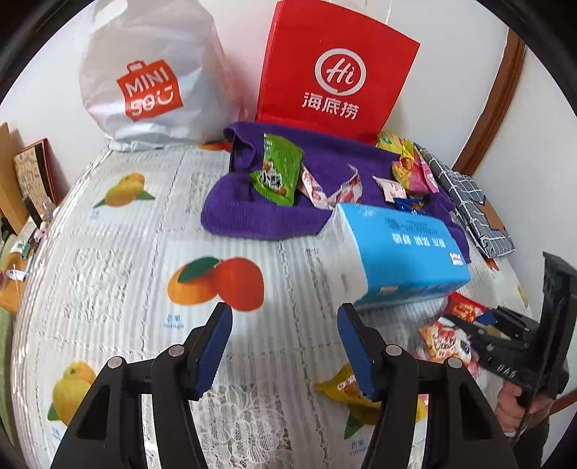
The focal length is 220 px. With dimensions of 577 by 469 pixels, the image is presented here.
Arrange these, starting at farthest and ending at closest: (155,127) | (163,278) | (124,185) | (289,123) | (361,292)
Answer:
1. (289,123)
2. (155,127)
3. (124,185)
4. (163,278)
5. (361,292)

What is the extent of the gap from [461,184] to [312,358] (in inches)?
25.20

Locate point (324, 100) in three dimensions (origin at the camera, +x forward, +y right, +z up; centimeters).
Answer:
(29.3, 6.4, 24.1)

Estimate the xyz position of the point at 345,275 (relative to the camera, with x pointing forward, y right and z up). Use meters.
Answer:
(0.172, 0.049, -0.020)

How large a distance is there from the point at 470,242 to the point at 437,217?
5.11 inches

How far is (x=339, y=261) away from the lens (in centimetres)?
18.3

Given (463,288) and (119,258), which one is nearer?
(119,258)

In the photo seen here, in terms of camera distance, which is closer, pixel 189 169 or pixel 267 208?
pixel 267 208

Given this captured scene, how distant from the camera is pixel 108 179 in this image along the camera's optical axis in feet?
0.73

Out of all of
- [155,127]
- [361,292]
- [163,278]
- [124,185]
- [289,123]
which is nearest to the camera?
[361,292]

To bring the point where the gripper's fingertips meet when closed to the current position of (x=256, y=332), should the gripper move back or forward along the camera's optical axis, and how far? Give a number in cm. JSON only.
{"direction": "forward", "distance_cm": 3.1}

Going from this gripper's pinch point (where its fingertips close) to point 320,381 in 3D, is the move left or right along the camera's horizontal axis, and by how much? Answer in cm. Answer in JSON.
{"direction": "right", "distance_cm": 2.8}

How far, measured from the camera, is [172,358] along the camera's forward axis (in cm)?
6.8

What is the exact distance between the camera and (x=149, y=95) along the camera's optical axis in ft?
0.68

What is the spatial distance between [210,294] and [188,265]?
0.04m

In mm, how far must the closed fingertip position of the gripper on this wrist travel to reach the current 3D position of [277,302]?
51

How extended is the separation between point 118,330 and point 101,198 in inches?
6.93

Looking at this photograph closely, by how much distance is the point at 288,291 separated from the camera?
18.9cm

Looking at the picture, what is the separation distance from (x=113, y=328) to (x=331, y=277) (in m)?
0.20

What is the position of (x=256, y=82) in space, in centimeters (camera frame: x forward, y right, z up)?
(33.9, -5.4, 32.9)

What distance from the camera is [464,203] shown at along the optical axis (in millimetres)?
334

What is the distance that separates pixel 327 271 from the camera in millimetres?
204

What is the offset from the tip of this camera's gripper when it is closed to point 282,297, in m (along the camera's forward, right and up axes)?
(0.054, -0.002, -0.004)

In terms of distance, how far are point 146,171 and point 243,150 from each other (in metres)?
0.14

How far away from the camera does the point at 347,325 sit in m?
0.10

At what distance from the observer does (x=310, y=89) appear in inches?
10.90

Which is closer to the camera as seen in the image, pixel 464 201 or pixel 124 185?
pixel 124 185
